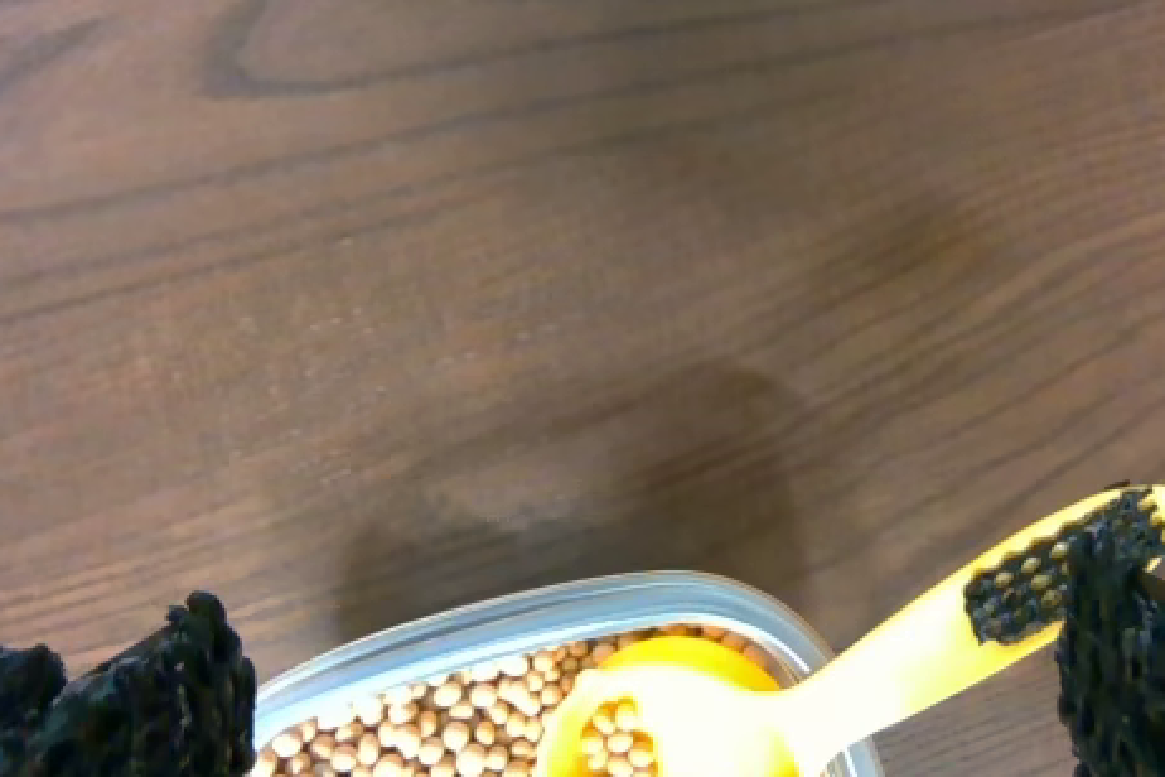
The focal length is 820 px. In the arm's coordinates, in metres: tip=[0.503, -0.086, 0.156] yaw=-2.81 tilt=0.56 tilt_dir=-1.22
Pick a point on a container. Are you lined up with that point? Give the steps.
Container: pixel (586, 609)
Going straight down, the gripper lands at: (629, 572)
Error right in the picture ≈ -0.010 m
Error up in the picture ≈ -0.008 m
Picture right, in the arm's axes = (cos(yaw), sin(yaw)) = (cos(-2.81), sin(-2.81)) = (-0.946, -0.326)
Picture up, in the arm's axes = (-sin(yaw), cos(yaw)) = (0.326, -0.946)
Move = error right · picture right + error up · picture up = -0.010 · (-0.946, -0.326) + (-0.008) · (0.326, -0.946) = (0.007, 0.011) m
Target = tip + move = (0.503, -0.086) + (0.007, 0.011) = (0.510, -0.075) m
Distance to move = √(0.007² + 0.011²) = 0.013 m
Lined up (within 0.02 m)? 0.013 < 0.02, so yes
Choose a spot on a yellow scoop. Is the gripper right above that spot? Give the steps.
Yellow scoop: pixel (747, 737)
Going straight down, the gripper lands at: (629, 572)
Error right in the picture ≈ 0.026 m
Error up in the picture ≈ -0.034 m
Picture right, in the arm's axes = (cos(yaw), sin(yaw)) = (cos(-2.81), sin(-2.81)) = (-0.946, -0.326)
Picture up, in the arm's axes = (-sin(yaw), cos(yaw)) = (0.326, -0.946)
Move = error right · picture right + error up · picture up = 0.026 · (-0.946, -0.326) + (-0.034) · (0.326, -0.946) = (-0.036, 0.024) m
Target = tip + move = (0.503, -0.086) + (-0.036, 0.024) = (0.467, -0.062) m
Distance to move = √((-0.036)² + 0.024²) = 0.043 m
Lined up (within 0.02 m)? 0.043 ≥ 0.02, so no
